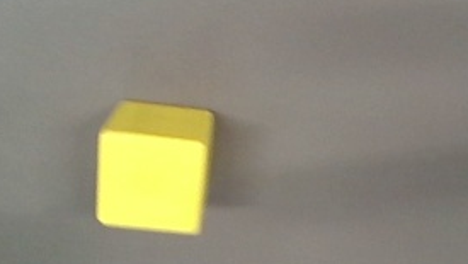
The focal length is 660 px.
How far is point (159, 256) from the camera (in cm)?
38.2
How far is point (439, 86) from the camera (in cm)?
35.3
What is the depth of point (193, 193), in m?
0.312
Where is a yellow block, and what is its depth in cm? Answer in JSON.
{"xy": [150, 145], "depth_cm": 30.4}
